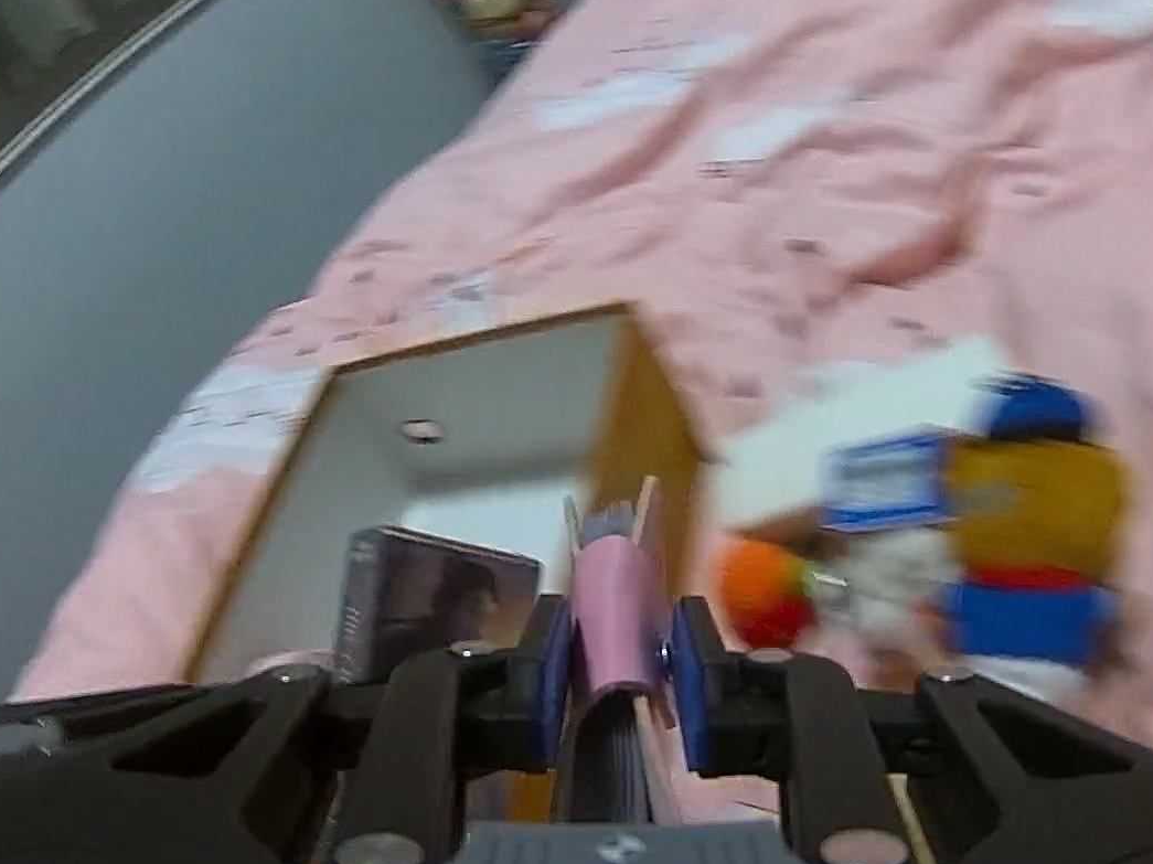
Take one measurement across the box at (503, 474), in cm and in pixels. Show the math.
Physical size ≈ 26.0 cm
Edge pixels: (249, 524), (698, 437)
Apparent size = √((698 - 249)² + (524 - 437)²) = 457 px
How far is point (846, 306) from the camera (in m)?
0.48
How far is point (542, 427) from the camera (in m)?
0.52
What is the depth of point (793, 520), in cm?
40.5
